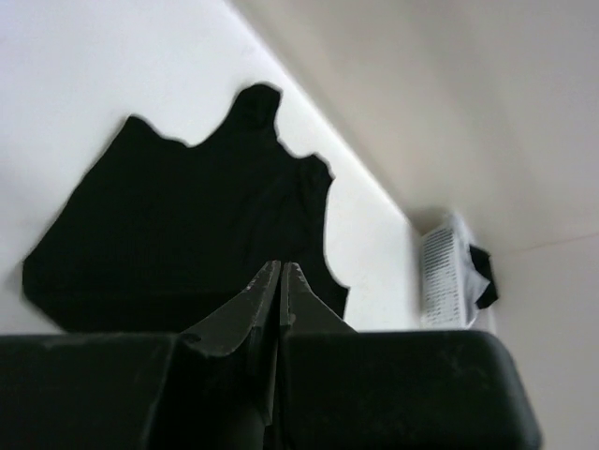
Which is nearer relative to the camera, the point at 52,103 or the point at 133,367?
the point at 133,367

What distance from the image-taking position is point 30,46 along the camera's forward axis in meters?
0.330

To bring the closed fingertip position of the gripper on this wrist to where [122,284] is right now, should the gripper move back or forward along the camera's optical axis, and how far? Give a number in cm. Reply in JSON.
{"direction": "forward", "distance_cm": 18.4}

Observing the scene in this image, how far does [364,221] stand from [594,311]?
22.42 inches

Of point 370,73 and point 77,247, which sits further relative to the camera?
point 370,73

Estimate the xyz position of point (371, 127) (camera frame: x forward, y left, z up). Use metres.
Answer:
(0.771, -0.166, 0.216)

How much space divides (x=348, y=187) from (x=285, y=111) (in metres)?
0.202

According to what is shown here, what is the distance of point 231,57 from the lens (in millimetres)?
555

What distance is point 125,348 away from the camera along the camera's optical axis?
34mm

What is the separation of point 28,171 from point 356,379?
14.05 inches

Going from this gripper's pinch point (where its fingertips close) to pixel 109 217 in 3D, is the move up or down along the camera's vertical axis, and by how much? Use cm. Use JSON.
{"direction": "up", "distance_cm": 2.9}

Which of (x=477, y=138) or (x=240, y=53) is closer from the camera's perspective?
(x=240, y=53)

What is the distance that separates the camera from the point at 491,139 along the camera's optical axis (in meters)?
0.734

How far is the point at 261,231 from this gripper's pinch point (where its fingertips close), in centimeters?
34.8

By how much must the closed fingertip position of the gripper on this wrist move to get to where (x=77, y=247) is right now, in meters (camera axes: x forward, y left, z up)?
(0.164, 0.182, 0.001)

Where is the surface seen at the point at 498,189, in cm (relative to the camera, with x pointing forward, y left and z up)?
(83.8, -47.6, 9.3)

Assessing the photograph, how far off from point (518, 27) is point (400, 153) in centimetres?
30.8

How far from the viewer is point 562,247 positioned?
3.037 feet

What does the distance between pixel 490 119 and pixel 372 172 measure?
26.1cm

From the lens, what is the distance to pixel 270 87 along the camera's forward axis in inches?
22.88

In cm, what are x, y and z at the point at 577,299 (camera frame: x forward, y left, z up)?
(84.3, -66.6, -16.2)

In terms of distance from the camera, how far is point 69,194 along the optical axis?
0.321 metres

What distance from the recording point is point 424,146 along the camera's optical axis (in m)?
0.783

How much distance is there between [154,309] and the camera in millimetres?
351

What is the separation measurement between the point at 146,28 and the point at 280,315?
1.552ft

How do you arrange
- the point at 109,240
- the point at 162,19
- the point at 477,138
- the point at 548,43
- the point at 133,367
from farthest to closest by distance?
the point at 477,138
the point at 548,43
the point at 162,19
the point at 109,240
the point at 133,367

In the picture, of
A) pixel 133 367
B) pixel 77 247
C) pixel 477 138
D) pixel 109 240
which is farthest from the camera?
pixel 477 138
